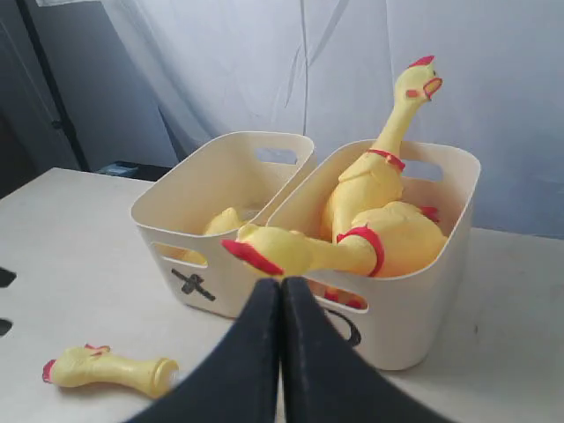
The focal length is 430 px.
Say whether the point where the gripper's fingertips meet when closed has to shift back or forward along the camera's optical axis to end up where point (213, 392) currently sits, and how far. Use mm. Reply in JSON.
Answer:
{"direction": "back", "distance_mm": 54}

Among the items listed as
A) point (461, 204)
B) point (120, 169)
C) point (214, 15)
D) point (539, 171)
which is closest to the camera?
point (461, 204)

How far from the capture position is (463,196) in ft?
1.723

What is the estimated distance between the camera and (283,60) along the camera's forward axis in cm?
77.8

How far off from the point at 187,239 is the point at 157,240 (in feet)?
0.179

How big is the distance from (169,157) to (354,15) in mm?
916

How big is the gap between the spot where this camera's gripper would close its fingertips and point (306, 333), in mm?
35

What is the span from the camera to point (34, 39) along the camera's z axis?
101.1cm

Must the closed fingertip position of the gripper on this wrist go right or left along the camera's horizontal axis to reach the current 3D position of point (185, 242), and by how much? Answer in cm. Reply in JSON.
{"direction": "left", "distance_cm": 10.4}

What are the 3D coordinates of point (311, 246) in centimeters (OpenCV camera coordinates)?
(2.3, 4.0, 32.5)

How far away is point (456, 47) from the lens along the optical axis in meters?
0.617

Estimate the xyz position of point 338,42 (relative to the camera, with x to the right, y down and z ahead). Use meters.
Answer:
(0.094, -0.243, 0.706)

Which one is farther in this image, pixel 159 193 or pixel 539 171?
pixel 539 171

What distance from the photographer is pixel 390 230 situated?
409 millimetres

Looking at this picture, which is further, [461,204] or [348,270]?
[461,204]

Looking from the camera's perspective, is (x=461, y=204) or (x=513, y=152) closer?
(x=461, y=204)

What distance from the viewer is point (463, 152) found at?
0.512 meters

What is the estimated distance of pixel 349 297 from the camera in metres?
0.415

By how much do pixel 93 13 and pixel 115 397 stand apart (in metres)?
1.113

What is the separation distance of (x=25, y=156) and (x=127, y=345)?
170.2 cm

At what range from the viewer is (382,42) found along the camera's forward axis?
66.9 centimetres

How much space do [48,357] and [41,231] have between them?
34.2 centimetres

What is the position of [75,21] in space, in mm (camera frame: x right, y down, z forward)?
(-611, -510, 1304)

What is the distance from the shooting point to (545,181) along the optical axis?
0.660 meters

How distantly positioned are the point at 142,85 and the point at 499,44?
3.284 ft

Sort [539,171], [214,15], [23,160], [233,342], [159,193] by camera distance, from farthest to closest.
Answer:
[23,160], [214,15], [539,171], [159,193], [233,342]

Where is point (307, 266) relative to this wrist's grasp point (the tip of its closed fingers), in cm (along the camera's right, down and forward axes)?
(2.1, 2.3, 19.9)
